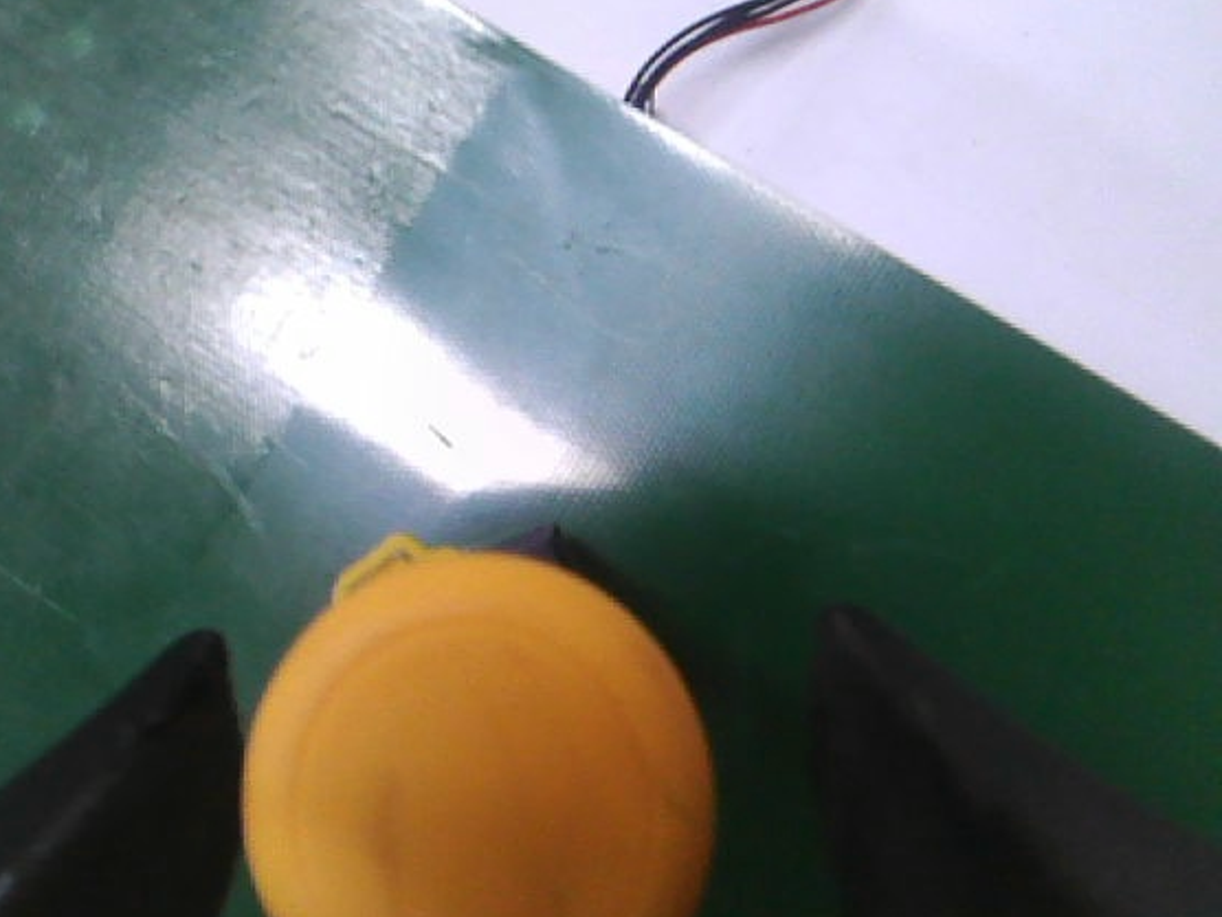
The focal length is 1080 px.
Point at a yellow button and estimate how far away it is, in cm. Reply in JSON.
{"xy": [482, 779], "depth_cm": 9.2}
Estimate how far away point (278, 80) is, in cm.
16.9
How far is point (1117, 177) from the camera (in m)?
0.233
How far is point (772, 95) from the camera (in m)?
0.240
